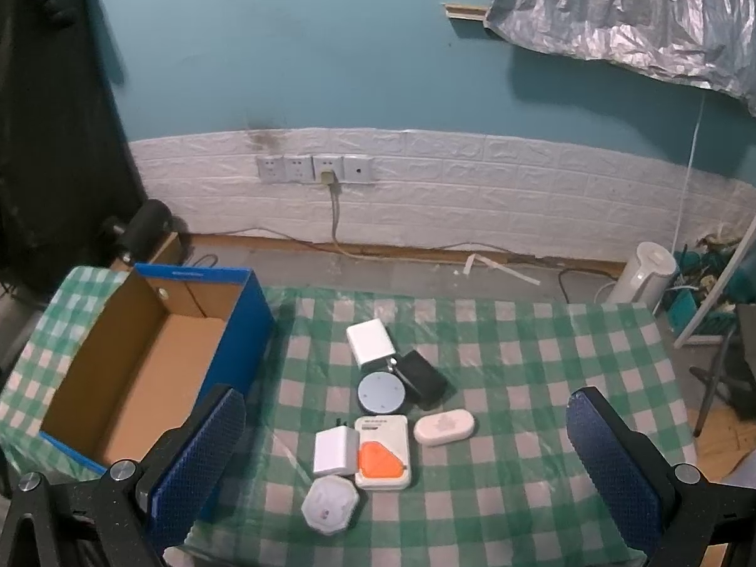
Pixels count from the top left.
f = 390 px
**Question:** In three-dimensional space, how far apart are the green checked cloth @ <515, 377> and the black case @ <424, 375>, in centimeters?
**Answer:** approx. 13.3 centimeters

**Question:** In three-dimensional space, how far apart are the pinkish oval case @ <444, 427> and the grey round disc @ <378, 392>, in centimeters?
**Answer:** approx. 9.1 centimeters

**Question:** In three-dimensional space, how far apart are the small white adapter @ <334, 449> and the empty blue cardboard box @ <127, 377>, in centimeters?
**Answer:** approx. 35.8 centimeters

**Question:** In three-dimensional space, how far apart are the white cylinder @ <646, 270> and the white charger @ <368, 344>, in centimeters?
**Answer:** approx. 70.7 centimeters

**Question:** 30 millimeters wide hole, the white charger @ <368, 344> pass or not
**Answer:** no

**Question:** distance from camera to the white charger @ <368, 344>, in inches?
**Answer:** approx. 19.7 inches

